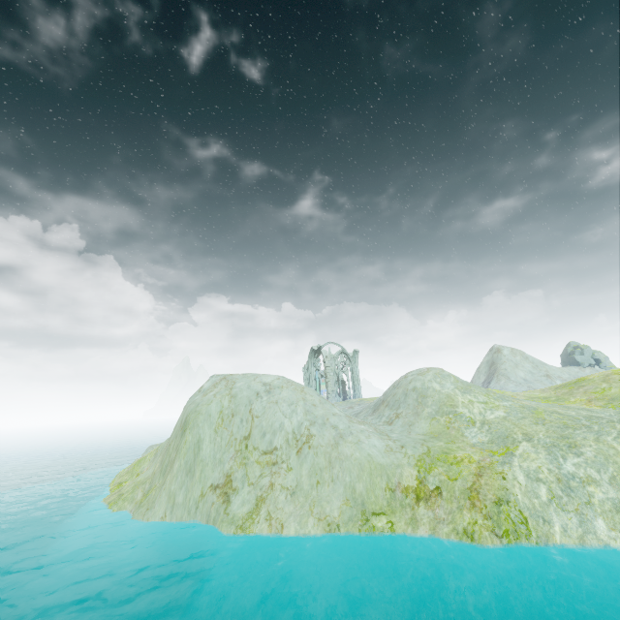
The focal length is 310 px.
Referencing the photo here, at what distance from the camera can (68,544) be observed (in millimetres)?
18828

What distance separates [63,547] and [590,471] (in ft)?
94.8

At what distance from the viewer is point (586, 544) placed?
12.0 meters

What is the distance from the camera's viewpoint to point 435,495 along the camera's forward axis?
597 inches

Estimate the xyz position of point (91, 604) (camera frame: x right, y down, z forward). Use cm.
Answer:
(-1029, 1385, 1460)

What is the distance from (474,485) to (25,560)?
27320mm

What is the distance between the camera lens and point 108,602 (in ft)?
48.0

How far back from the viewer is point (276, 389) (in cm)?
2264

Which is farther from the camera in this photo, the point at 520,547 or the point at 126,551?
the point at 126,551

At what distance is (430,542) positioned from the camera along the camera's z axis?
13.6 metres

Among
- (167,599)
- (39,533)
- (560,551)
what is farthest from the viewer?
(39,533)

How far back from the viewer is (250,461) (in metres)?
18.9

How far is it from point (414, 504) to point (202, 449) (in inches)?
507

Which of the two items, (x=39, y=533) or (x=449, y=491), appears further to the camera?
(x=39, y=533)

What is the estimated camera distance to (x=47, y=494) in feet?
122

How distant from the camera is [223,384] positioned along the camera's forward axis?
24062 millimetres

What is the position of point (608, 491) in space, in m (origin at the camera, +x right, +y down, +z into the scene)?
(12.71, 7.73, 13.19)

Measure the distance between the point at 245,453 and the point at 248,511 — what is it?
11.3ft

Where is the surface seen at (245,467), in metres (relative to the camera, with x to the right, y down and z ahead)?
(-3.87, 9.47, 18.64)

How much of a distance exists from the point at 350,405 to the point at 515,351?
156 feet

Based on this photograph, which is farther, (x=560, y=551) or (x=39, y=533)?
(x=39, y=533)

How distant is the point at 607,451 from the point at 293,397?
16.7 metres

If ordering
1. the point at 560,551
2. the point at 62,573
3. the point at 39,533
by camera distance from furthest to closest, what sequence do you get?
the point at 39,533 > the point at 62,573 > the point at 560,551
